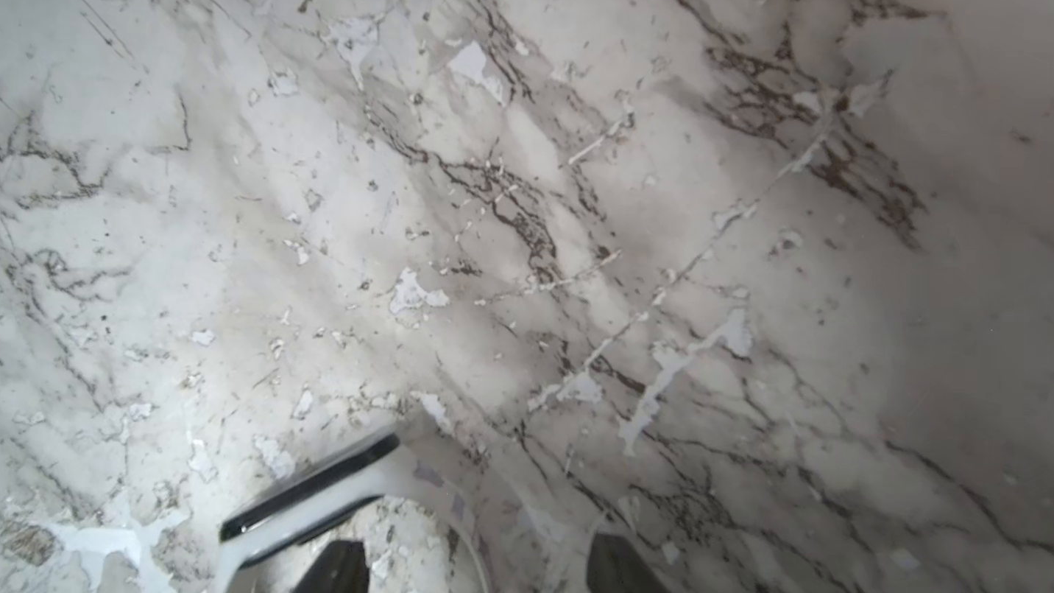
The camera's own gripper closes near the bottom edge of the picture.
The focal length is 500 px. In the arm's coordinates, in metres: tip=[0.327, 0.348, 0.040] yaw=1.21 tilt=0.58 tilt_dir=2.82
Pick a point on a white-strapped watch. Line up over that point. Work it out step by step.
White-strapped watch: at (302, 513)
Spot straight below the gripper: (466, 524)
Offset right in the image ≈ -0.039 m
Offset up in the image ≈ 0.004 m
Image right, in the arm's axes = (cos(yaw), sin(yaw)) = (cos(1.21), sin(1.21)) = (0.353, 0.936)
Image up, in the arm's axes = (-sin(yaw), cos(yaw)) = (-0.936, 0.353)
Move = offset right * image right + offset up * image up = -0.039 * (0.353, 0.936) + 0.004 * (-0.936, 0.353) = (-0.018, -0.035) m
New position = tip + move = (0.327, 0.348) + (-0.018, -0.035) = (0.309, 0.313) m
Distance to move = sqrt((-0.018)^2 + (-0.035)^2) = 0.039 m
Lined up before the move (within 0.02 m)? 0.039 >= 0.02, so no
